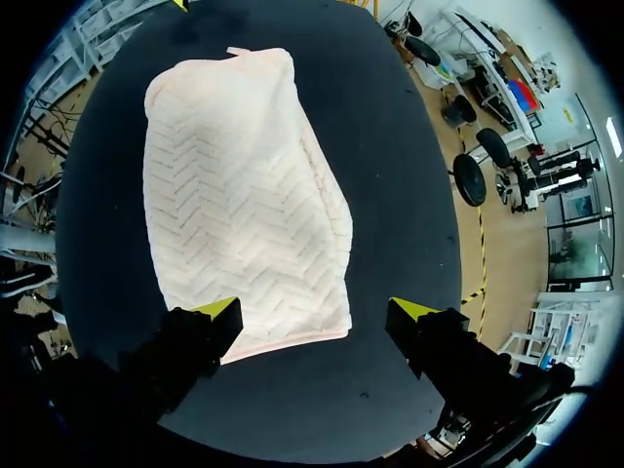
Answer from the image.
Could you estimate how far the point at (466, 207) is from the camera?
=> The camera is 122.6 centimeters from the point at (466, 207).
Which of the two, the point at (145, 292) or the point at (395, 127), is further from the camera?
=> That's the point at (395, 127).
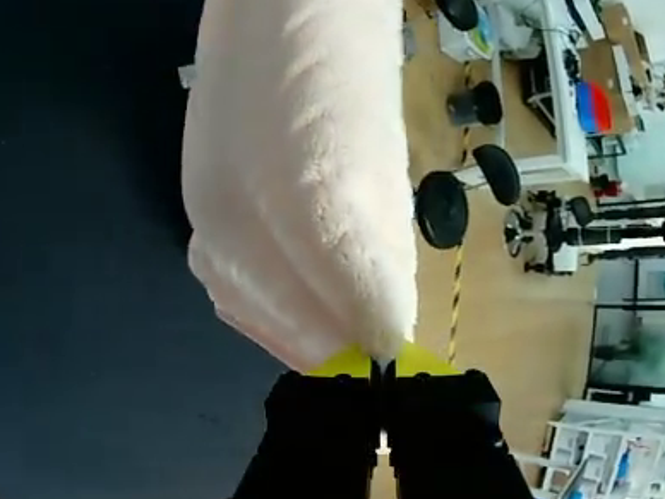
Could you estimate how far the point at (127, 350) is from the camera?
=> The camera is 36.3 centimeters from the point at (127, 350).
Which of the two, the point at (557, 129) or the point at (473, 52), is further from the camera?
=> That's the point at (473, 52).
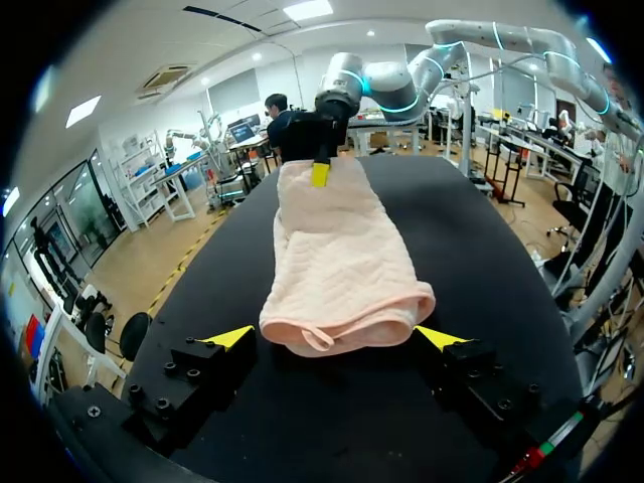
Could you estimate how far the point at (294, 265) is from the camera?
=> The camera is 26.3 centimeters from the point at (294, 265).
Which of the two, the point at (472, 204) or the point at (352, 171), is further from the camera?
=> That's the point at (472, 204).
